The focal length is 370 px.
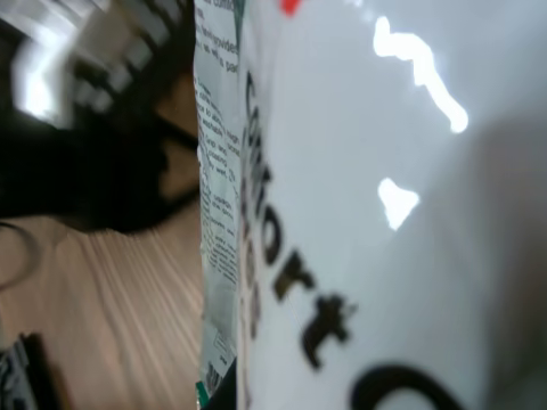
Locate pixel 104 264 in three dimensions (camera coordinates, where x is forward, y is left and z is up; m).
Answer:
(0.421, 0.191, -0.068)

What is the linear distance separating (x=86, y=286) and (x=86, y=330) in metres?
0.050

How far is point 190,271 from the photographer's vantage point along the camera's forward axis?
0.348m

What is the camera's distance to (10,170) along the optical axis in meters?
0.179

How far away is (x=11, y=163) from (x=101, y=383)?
28.8cm

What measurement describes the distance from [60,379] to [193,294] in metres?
0.215

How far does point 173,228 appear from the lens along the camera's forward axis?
0.374 meters

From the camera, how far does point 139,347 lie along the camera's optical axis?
36.2 centimetres

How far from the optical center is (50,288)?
47.0 cm

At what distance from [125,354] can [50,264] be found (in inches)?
7.62

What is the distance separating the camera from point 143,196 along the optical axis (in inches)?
7.84

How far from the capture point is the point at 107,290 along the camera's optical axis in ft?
1.336

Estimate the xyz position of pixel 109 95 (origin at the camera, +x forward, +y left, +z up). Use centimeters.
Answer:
(38.9, 17.1, 11.5)

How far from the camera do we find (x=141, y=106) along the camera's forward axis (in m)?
0.420

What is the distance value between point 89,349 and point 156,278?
12.2 cm

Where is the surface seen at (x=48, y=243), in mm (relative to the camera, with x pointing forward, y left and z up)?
(498, 301, -51)

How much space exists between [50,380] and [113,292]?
5.40 inches

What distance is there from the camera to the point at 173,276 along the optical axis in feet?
1.178
